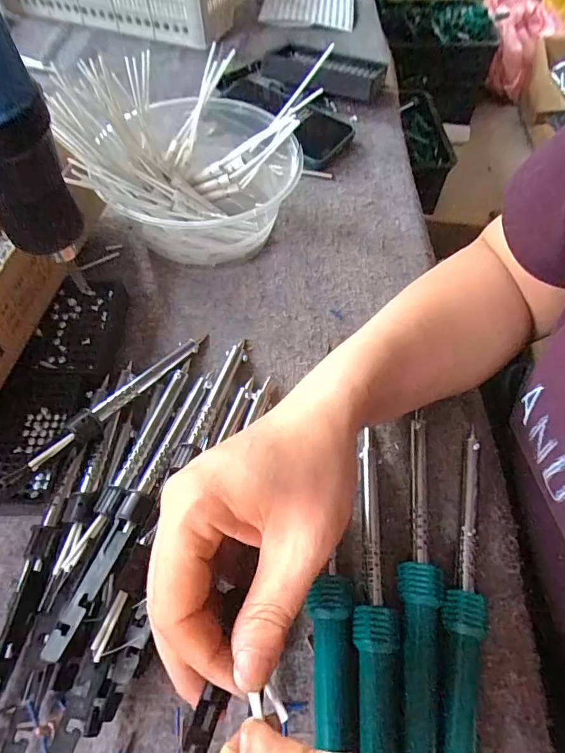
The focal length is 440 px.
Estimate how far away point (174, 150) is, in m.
0.32
